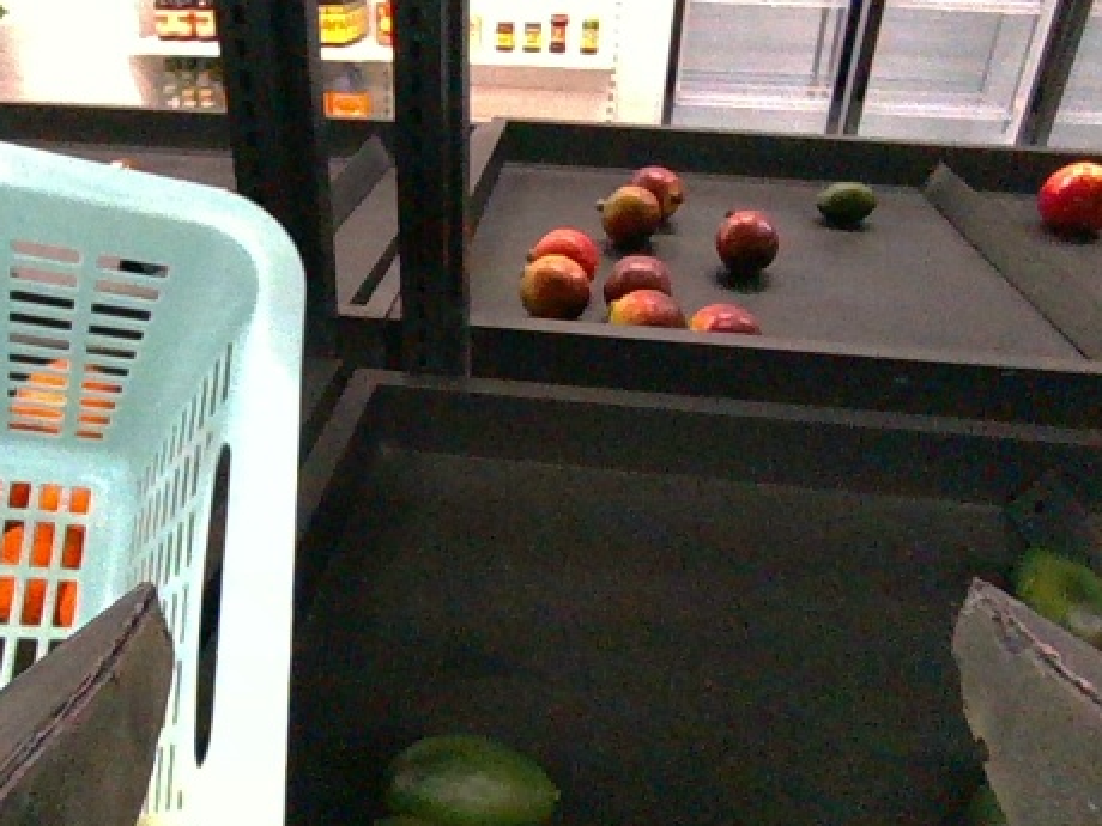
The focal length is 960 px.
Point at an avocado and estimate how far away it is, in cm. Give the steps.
Position in the image: (470, 784)
Endpoints: (397, 758), (549, 816)
Apparent span = sqrt((549 - 397)^2 + (816 - 758)^2) = 163 px
Physical span ≈ 9.2 cm
Distance = focal length * physical span / apparent span = 960 * 9.2 / 163 = 54.2 cm
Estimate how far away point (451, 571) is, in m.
0.75
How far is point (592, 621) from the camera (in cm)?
71.5
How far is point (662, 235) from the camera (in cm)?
133.8
